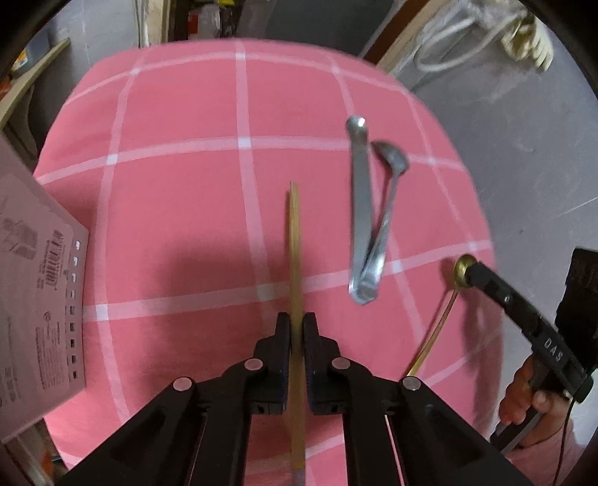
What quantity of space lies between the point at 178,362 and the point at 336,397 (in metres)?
0.09

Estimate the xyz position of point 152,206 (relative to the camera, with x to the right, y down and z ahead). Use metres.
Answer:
(-0.092, -0.035, 0.125)

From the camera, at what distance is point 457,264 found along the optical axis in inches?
5.97

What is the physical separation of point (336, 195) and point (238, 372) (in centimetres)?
13.8

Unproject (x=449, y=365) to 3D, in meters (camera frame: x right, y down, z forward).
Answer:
(0.144, 0.098, 0.165)

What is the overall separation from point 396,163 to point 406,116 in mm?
99

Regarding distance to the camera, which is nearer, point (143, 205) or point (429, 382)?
point (143, 205)

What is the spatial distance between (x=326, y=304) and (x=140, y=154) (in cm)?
17.0

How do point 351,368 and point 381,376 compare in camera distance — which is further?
point 381,376

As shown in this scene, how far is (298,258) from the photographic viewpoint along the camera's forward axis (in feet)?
0.45

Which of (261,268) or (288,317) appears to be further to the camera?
(261,268)

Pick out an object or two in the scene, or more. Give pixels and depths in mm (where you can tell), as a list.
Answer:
- handle (434, 336): 163 mm
- pale printed card (44, 299)
- silver spoon (392, 164): 179 mm
- flat silver utensil (360, 209): 169 mm
- pink checked cloth (179, 179): 134 mm

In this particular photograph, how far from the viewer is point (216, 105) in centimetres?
14.6

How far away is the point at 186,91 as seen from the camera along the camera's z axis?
13.7 centimetres

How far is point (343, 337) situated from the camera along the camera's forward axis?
0.14 m

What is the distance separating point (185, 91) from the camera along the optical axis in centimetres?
13.7

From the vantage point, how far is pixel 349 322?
147mm

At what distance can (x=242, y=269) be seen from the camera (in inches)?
5.36
